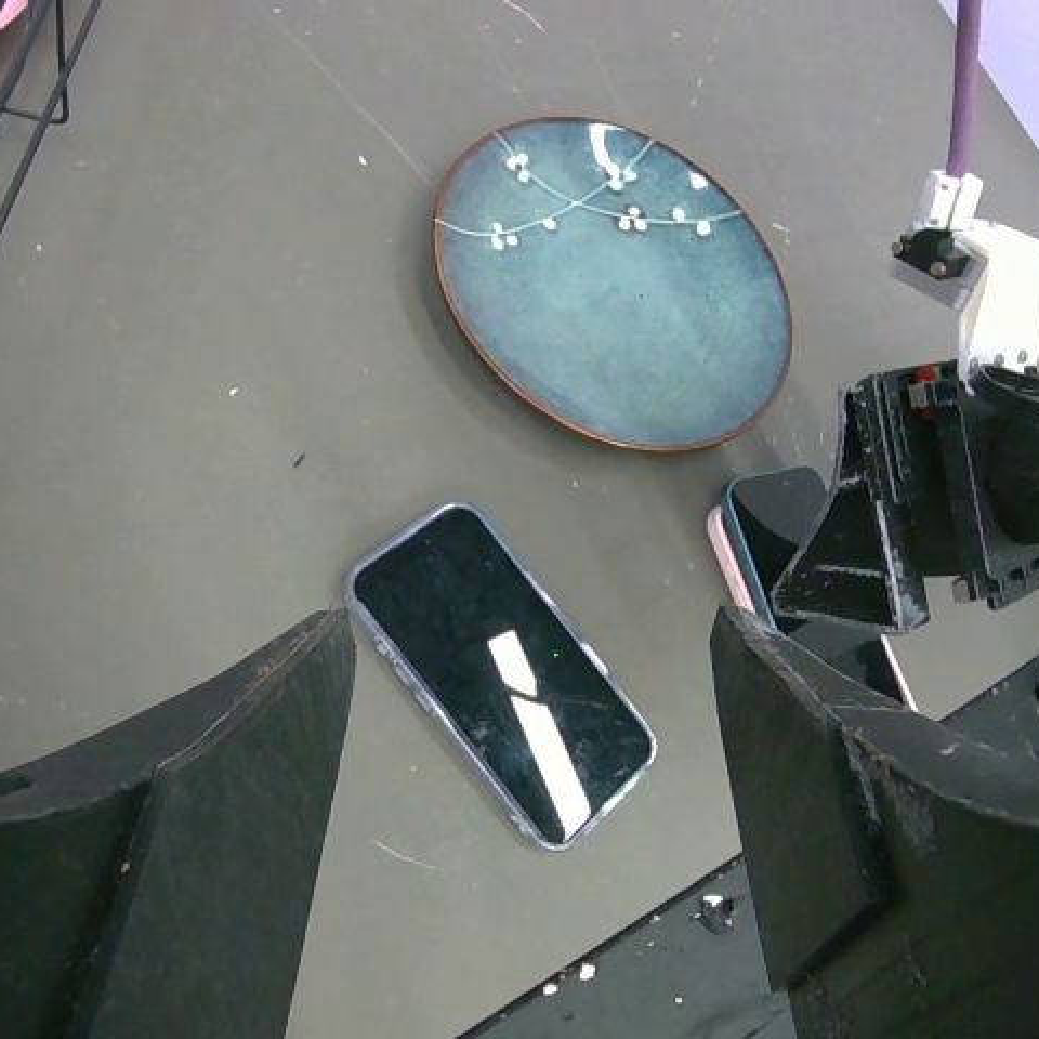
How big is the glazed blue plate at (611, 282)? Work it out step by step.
True size ≈ 20.8 cm
Edge pixels: (475, 147), (750, 422)
Apparent size = sqrt((750 - 475)^2 + (422 - 147)^2) = 389 px
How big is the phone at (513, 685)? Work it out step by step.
True size ≈ 14.9 cm
Edge pixels: (396, 538), (610, 807)
Apparent size = sqrt((610 - 396)^2 + (807 - 538)^2) = 344 px
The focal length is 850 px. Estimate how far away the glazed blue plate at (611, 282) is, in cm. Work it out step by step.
Distance from the camera = focal length * true size / apparent size = 850 * 20.8 / 389 = 45.4 cm
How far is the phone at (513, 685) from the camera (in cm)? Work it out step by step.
Distance from the camera = focal length * true size / apparent size = 850 * 14.9 / 344 = 36.8 cm
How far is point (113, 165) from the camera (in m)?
0.399
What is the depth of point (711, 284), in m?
0.493
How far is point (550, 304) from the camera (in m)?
0.451
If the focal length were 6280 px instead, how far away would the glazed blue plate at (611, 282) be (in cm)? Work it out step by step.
Distance from the camera = focal length * true size / apparent size = 6280 * 20.8 / 389 = 335.8 cm
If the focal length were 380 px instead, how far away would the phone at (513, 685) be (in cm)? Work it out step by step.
Distance from the camera = focal length * true size / apparent size = 380 * 14.9 / 344 = 16.5 cm
